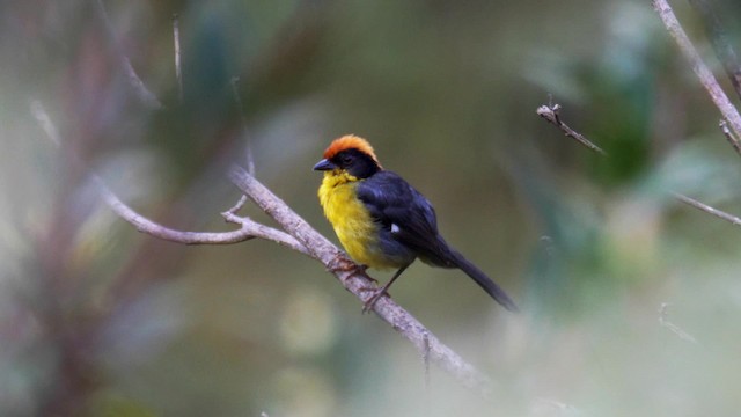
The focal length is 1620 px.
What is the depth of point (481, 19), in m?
1.521
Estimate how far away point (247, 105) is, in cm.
59.3
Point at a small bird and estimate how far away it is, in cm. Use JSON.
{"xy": [386, 218], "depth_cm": 117.9}
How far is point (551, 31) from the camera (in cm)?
145.4
